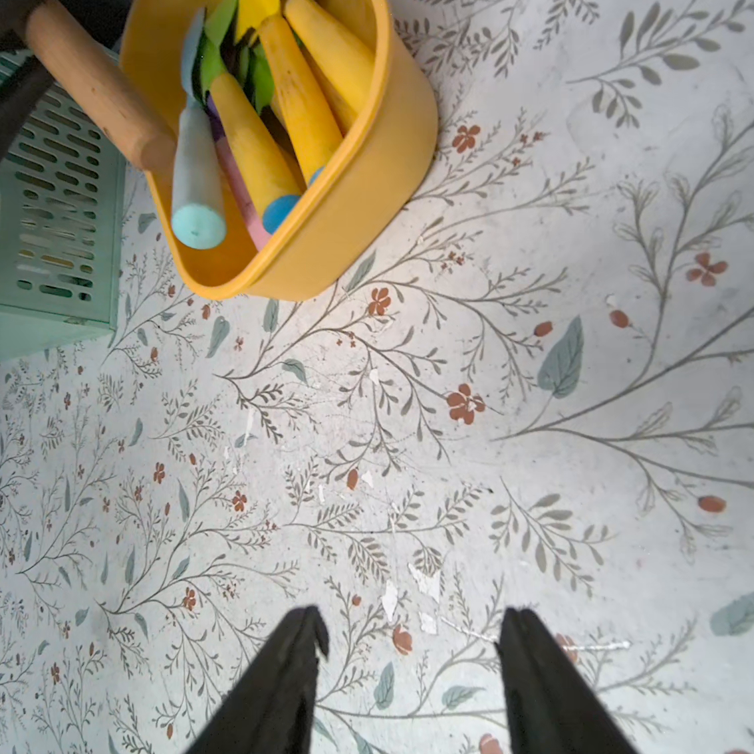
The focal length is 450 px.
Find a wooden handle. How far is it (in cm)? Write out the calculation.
Location: (58, 40)
Opposite edges: (82, 106), (121, 71)
Apparent size = √((121 - 82)² + (106 - 71)²) = 52 px
Physical size ≈ 2.3 cm
Depth = focal length · physical size / apparent size = 450 · 2.3 / 52 = 19.9 cm
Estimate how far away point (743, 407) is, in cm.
16.0
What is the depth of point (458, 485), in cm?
21.9
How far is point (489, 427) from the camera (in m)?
0.212
